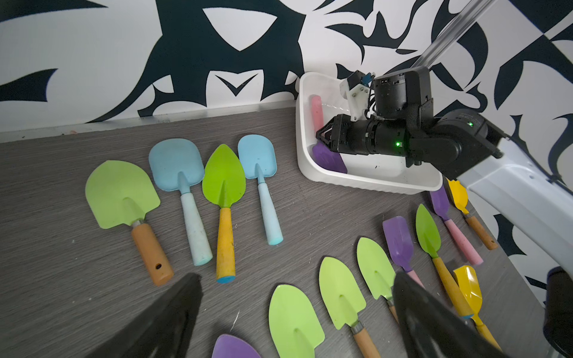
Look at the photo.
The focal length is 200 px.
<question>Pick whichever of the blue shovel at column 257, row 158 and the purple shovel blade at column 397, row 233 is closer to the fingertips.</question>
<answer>blue shovel</answer>
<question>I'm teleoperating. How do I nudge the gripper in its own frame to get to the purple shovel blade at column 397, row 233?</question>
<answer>right 21.9 cm, down 20.7 cm, forward 25.7 cm</answer>
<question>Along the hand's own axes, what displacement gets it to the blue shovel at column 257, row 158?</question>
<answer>left 6.6 cm, down 6.4 cm, forward 29.3 cm</answer>
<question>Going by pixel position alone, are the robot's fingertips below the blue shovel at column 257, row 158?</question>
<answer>yes</answer>
